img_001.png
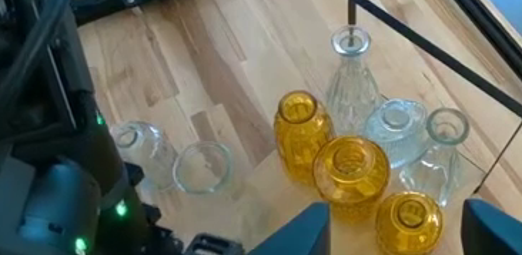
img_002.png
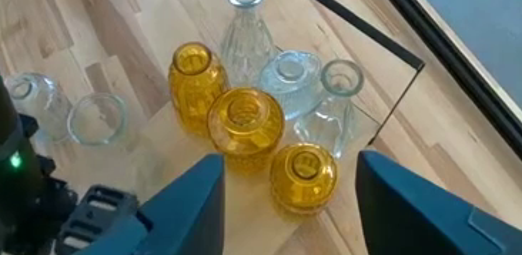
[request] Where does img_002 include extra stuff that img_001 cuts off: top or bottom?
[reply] Bottom
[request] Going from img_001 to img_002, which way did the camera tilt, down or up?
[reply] Down
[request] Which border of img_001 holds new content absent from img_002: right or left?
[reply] Left
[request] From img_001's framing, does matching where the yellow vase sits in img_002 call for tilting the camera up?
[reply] No
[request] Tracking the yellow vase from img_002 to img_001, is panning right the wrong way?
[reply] No
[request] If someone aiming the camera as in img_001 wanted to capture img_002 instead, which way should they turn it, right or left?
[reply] Right
